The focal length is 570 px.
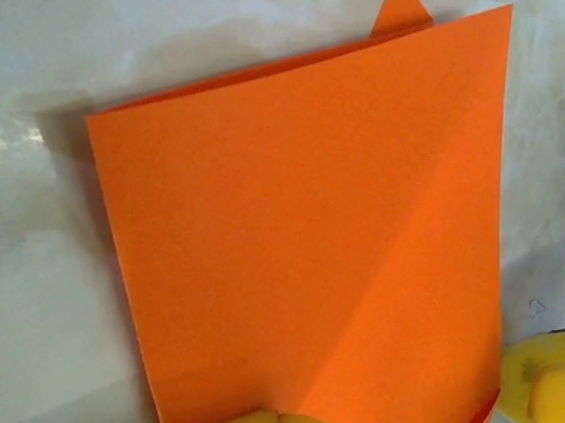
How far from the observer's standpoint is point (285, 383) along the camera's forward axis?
3.59 inches

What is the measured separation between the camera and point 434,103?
0.111 meters

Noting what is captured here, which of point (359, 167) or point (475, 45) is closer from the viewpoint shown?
point (359, 167)

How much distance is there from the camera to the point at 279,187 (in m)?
0.084

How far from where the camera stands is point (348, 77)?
92 millimetres

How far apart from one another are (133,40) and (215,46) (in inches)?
0.51

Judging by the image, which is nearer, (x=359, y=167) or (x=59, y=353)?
(x=59, y=353)

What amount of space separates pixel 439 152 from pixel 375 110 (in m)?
0.024

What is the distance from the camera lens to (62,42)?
0.204 feet

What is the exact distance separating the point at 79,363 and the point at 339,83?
5.7cm

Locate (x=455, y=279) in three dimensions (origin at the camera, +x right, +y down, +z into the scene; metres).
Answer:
(0.040, 0.016, 0.129)

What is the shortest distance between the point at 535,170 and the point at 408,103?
9.1 centimetres

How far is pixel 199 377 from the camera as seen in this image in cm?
7.9

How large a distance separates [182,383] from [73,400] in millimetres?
15

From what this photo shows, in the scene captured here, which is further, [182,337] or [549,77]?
[549,77]

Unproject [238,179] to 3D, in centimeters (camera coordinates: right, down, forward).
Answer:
(-0.6, -0.4, 7.8)

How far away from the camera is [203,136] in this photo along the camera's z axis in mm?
73

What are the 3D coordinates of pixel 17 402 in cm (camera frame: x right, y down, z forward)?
(-3.0, 2.2, 6.3)

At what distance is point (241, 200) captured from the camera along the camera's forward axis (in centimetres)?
7.9

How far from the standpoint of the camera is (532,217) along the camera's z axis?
0.180m

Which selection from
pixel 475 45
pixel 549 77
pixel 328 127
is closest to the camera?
pixel 328 127

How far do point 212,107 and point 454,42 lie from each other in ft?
0.205

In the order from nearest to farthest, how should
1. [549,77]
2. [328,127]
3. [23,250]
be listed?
1. [23,250]
2. [328,127]
3. [549,77]
